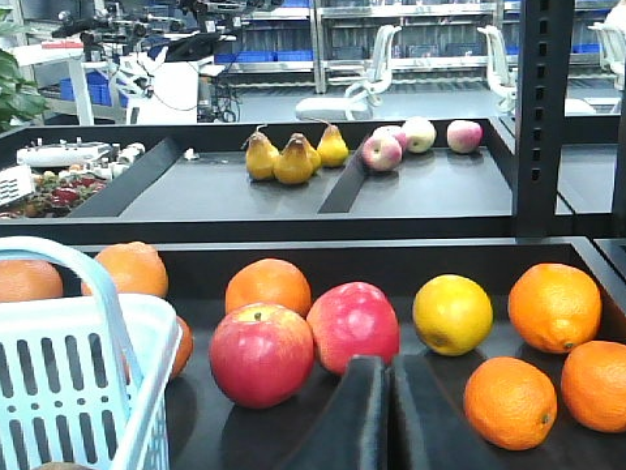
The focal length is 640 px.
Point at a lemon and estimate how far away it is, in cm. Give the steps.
Location: (453, 307)
Edges: (423, 285), (481, 343)
Span in pixels = sqrt((481 - 423)^2 + (343 - 285)^2) = 82 px
Actual span ≈ 8.4 cm
Depth = focal length * actual span / span in pixels = 640 * 8.4 / 82 = 65.6 cm
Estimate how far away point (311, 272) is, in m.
0.821
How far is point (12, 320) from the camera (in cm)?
47.7
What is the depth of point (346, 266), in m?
0.819
